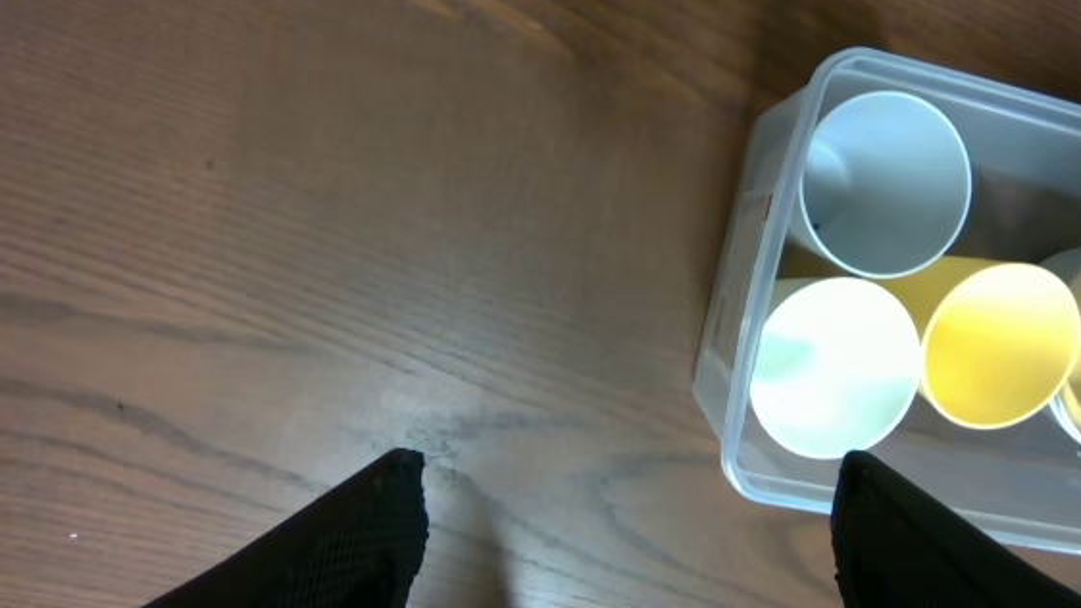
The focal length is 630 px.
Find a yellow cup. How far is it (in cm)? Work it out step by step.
Location: (993, 308)
Endpoints: (965, 258), (1024, 418)
Apparent size = √((1024 - 965)² + (418 - 258)²) = 171 px
True size ≈ 7.5 cm
Distance = focal length · true size / apparent size = 630 · 7.5 / 171 = 27.6 cm
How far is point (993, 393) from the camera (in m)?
0.278
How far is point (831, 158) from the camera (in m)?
0.339
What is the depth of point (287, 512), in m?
0.321
